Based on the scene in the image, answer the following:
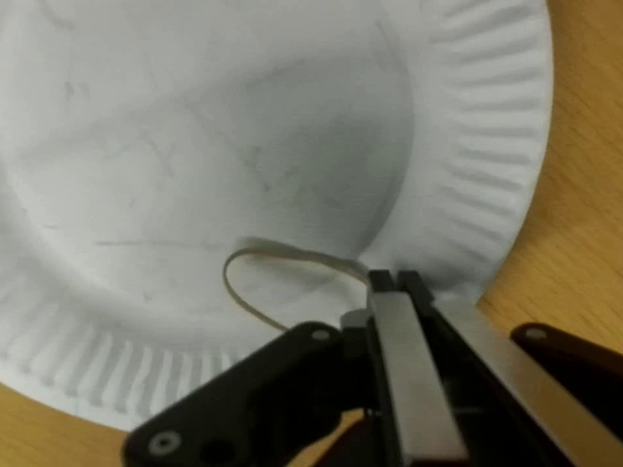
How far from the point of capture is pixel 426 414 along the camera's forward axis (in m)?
0.082

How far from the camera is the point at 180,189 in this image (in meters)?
0.167

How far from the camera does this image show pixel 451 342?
121 millimetres

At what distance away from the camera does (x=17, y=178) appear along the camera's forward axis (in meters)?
0.163

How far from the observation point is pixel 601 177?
17.8cm

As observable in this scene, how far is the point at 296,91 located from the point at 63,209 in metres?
0.091

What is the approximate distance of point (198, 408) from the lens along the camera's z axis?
0.090 metres

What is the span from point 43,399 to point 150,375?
0.115 feet

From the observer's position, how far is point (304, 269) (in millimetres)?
181

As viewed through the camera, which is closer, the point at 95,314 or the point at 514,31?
the point at 514,31

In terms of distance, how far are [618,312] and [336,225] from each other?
12.3 cm

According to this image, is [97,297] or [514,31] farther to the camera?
[97,297]

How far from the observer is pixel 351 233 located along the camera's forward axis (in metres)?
0.178

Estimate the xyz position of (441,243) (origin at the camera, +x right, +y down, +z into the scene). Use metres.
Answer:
(0.046, 0.004, 0.169)

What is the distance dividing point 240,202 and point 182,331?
0.183 ft

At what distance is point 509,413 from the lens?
0.090 metres

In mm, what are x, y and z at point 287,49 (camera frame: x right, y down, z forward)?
(-8, -60, 157)

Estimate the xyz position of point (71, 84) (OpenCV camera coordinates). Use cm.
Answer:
(-7.8, -4.8, 15.4)

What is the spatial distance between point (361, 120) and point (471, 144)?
0.038 m

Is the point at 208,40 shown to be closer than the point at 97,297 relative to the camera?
Yes
